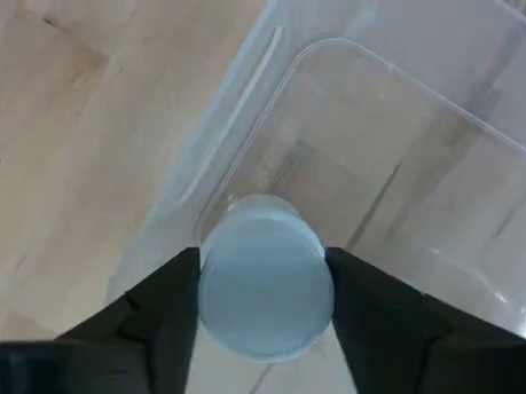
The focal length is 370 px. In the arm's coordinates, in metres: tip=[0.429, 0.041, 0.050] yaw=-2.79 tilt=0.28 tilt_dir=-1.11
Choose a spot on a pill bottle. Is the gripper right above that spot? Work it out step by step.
Pill bottle: at (265, 285)
Where the gripper would land: (269, 269)
Gap right in the image ~ -0.002 m
Gap up in the image ~ -0.002 m
Image right, in the arm's axes = (cos(yaw), sin(yaw)) = (cos(-2.79), sin(-2.79)) = (-0.939, -0.344)
Image up, in the arm's axes = (-sin(yaw), cos(yaw)) = (0.344, -0.939)
Move = gap right * image right + gap up * image up = -0.002 * (-0.939, -0.344) + (-0.002) * (0.344, -0.939) = (0.001, 0.003) m
Goal = tip + move = (0.429, 0.041) + (0.001, 0.003) = (0.430, 0.044) m
Length of the move = sqrt(0.001**2 + 0.003**2) = 0.003 m
Lined up (within 0.02 m)? 0.003 < 0.02, so yes
